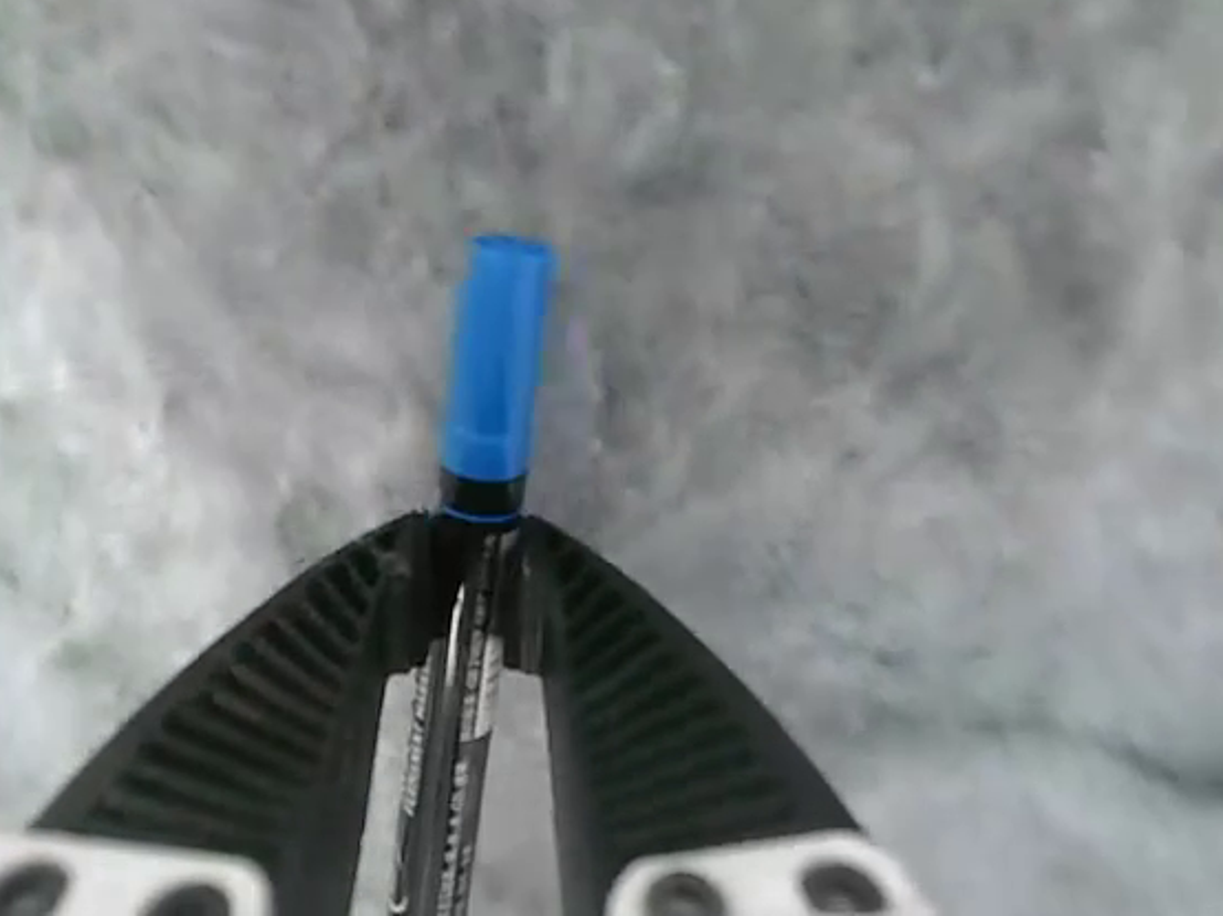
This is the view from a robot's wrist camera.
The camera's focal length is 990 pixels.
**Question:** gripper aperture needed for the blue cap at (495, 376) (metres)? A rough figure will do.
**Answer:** Approx. 0.01 metres

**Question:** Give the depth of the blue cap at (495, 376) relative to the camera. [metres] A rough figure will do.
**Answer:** Approx. 0.12 metres

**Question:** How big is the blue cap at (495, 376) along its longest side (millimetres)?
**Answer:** Approx. 29 millimetres

